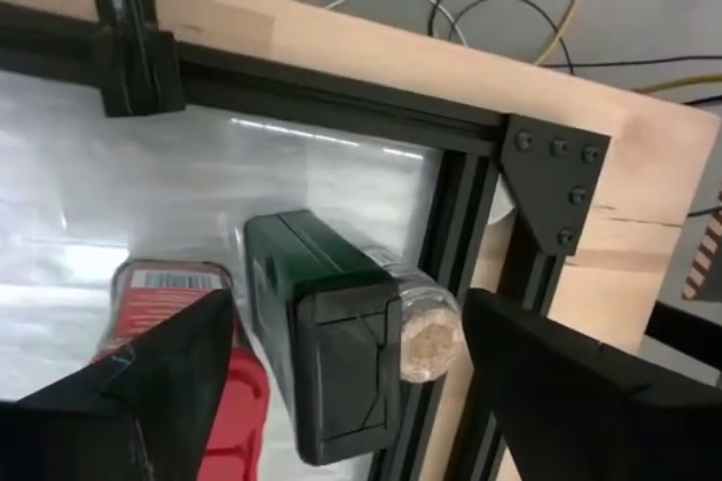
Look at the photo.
**Distance, please: fingertips to the small round jar at <423, 332>.**
roughly 2.1 inches

**Are you pointing at the red box at <151, 307> closely enough that the miss is under 1.3 inches? (yes/no)**
No.

**How far does the hand have to reach forward to get level with the red box at <151, 307>?**
Estimated 1.0 inches.

